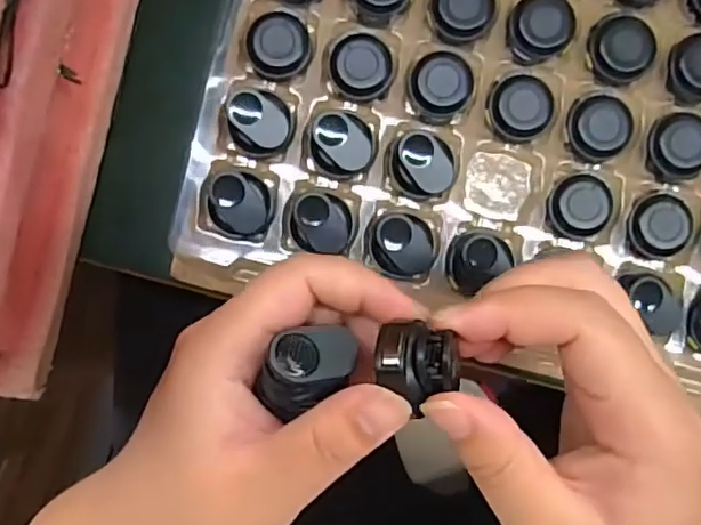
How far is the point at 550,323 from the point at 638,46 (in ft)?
0.566

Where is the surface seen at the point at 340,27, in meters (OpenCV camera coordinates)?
(-0.004, -0.105, 0.287)

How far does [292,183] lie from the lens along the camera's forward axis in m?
0.288

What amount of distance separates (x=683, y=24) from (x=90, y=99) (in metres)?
0.264

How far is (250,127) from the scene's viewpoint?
27.7 centimetres

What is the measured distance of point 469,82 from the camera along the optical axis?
28.7 centimetres

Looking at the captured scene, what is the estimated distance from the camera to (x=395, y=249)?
0.917ft

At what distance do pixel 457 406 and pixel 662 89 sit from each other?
7.69 inches

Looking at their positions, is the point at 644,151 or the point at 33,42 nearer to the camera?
the point at 33,42

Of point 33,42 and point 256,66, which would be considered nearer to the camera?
point 33,42

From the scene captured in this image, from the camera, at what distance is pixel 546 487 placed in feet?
0.601

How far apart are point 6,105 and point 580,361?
18.8 centimetres

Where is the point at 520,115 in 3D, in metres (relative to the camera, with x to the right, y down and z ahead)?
(0.076, -0.066, 0.288)

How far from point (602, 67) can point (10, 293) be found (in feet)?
0.906

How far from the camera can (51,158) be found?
0.270 metres

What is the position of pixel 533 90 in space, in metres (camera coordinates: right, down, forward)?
(0.081, -0.076, 0.286)

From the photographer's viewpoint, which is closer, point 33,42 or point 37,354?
point 33,42

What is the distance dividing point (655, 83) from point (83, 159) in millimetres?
256

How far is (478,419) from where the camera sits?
7.24 inches

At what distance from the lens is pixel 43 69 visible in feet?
0.693

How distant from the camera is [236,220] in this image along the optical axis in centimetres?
28.0
